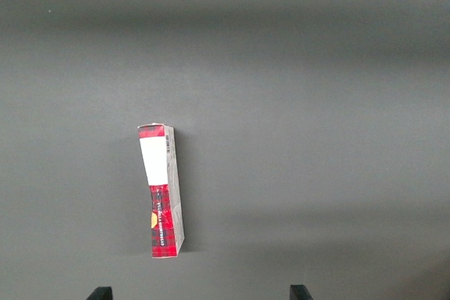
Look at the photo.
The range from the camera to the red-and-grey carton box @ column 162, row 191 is 47.2 centimeters.
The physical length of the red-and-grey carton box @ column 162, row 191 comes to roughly 21.5 centimeters.
